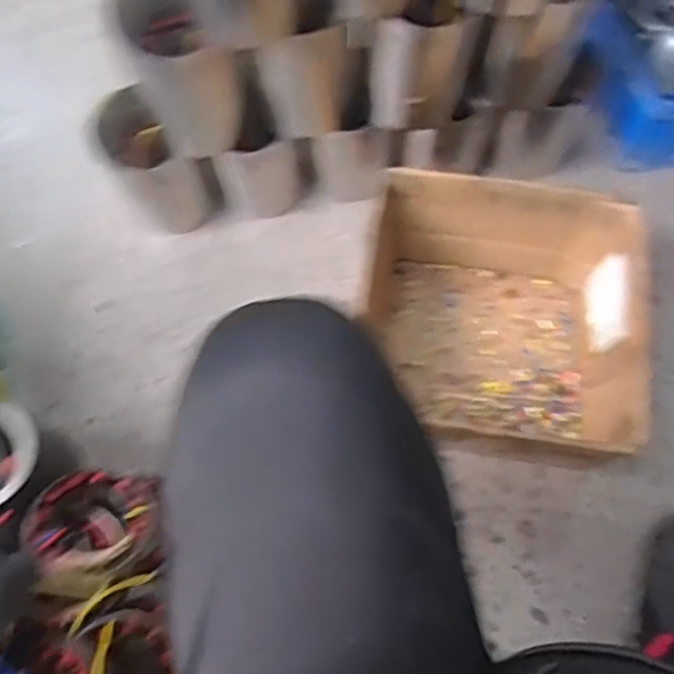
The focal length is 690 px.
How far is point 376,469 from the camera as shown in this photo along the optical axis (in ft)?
1.218

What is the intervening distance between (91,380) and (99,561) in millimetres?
275

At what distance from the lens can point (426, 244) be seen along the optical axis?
34.60 inches

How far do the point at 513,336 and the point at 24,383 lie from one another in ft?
1.995

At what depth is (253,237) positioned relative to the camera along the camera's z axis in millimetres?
875

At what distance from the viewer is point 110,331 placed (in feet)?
2.942

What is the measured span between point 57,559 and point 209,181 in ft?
1.579

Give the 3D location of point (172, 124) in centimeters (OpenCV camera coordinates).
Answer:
(-18.0, -23.3, 75.9)

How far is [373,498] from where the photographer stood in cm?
36.7

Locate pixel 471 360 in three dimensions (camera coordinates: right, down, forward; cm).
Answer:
(16.7, 2.9, 85.6)

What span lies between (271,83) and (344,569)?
550 mm

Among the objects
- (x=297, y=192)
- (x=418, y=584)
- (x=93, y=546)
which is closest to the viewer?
(x=418, y=584)

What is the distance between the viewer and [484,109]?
0.849m

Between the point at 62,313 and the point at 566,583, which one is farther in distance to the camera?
the point at 62,313

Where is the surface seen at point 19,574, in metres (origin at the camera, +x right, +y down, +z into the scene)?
(-0.239, 0.179, 0.522)

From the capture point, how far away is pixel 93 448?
840 millimetres

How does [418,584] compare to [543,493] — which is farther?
[543,493]

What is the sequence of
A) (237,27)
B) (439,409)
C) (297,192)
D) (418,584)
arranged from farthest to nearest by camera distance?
(297,192), (439,409), (237,27), (418,584)

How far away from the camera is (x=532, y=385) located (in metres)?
0.841

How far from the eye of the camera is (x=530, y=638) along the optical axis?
30.61 inches

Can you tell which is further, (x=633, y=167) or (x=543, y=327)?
(x=633, y=167)

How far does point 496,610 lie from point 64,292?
0.667 meters

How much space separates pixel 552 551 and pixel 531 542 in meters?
0.026
